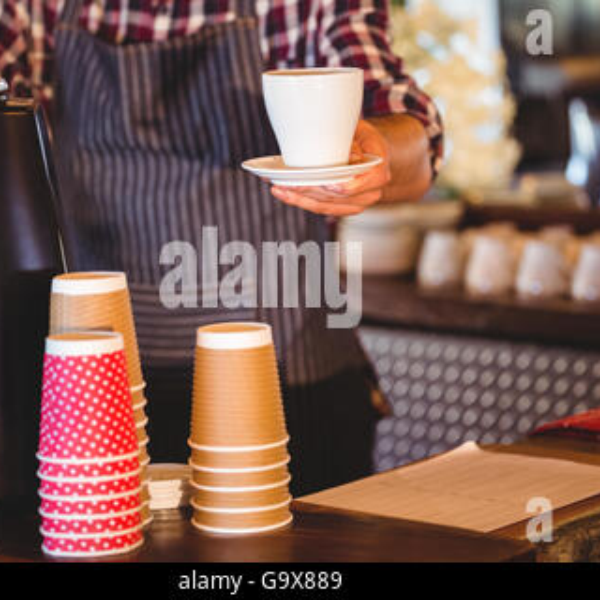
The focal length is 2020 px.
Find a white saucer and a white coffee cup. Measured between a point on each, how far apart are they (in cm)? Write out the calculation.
White saucer: pixel (308, 175), depth ≈ 179.3 cm
White coffee cup: pixel (314, 113), depth ≈ 182.5 cm
Gap across the image ≈ 5.8 cm
Depth gap = 182.5 - 179.3 = 3.2 cm
Distance = √(gap across the image² + depth gap²) = √(5.8² + 3.2²) = 6.6 cm
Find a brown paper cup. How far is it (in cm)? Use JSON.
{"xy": [237, 387], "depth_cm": 161.9}
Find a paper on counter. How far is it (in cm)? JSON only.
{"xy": [473, 488], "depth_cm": 184.3}
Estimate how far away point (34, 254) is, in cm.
170.4
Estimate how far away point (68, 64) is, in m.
2.322
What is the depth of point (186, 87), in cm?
229.5
